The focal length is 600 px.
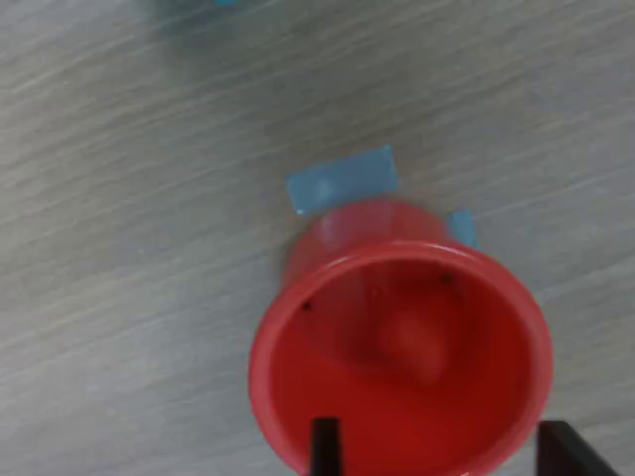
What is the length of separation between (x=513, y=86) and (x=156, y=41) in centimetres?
13.5

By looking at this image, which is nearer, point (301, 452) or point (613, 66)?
point (301, 452)

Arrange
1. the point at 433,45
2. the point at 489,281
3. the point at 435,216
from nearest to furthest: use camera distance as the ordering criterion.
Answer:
1. the point at 489,281
2. the point at 433,45
3. the point at 435,216

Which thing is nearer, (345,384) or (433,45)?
(433,45)

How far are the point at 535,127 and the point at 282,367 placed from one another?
0.440 ft

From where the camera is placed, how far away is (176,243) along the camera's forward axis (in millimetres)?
251

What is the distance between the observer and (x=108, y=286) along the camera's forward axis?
10.13 inches

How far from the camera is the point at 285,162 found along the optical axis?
0.240m

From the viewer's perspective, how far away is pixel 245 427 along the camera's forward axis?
284mm

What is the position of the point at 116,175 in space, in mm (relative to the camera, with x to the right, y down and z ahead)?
(-79, -26, 241)

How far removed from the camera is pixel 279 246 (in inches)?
9.95

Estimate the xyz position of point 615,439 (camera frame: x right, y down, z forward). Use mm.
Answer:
(142, 95, 290)

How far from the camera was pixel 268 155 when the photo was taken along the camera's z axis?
23.9cm

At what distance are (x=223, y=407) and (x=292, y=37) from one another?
165mm

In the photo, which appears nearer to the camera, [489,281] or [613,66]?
[489,281]

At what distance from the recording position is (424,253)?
0.181 meters

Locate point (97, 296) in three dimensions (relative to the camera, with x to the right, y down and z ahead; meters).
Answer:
(-0.093, 0.024, 0.259)

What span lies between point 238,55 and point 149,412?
0.538ft

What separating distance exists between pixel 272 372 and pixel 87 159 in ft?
0.376

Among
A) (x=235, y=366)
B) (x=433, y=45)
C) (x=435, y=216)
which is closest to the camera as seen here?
(x=433, y=45)

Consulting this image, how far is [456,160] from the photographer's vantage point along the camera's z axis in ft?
0.794

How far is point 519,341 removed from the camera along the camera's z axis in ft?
0.644

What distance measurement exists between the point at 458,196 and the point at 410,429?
0.308 feet
